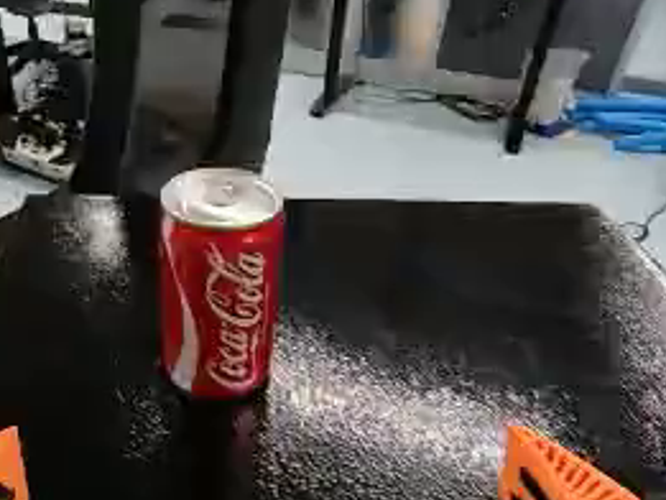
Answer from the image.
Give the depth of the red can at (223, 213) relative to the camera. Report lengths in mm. The red can at (223, 213) sits about 280 millimeters away.
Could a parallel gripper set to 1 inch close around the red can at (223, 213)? no
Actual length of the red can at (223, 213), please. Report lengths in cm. Probably 12.3 centimeters.
